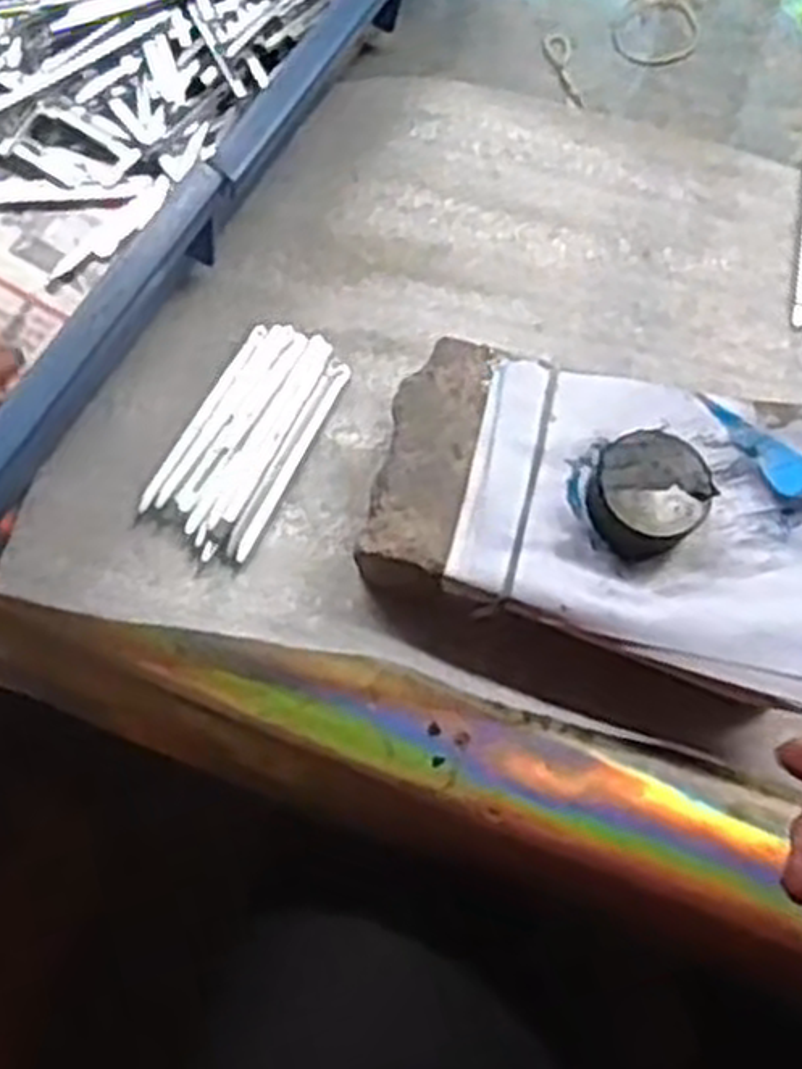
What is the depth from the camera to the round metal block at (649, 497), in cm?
41.8
